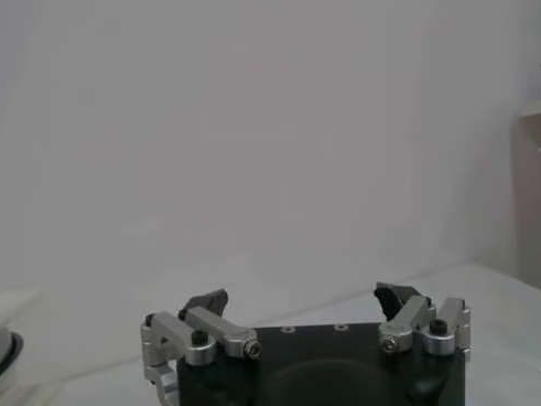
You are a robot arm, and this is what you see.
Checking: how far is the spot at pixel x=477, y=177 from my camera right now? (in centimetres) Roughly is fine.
I'd estimate 53 centimetres.
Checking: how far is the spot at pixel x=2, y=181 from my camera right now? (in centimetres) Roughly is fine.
I'd estimate 51 centimetres.
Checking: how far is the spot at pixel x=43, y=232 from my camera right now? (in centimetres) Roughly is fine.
I'd estimate 52 centimetres.
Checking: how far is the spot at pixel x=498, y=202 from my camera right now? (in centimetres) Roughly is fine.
I'd estimate 54 centimetres.
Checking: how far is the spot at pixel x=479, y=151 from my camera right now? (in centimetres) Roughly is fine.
I'd estimate 53 centimetres.
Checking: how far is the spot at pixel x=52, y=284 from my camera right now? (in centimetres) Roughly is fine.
I'd estimate 53 centimetres.
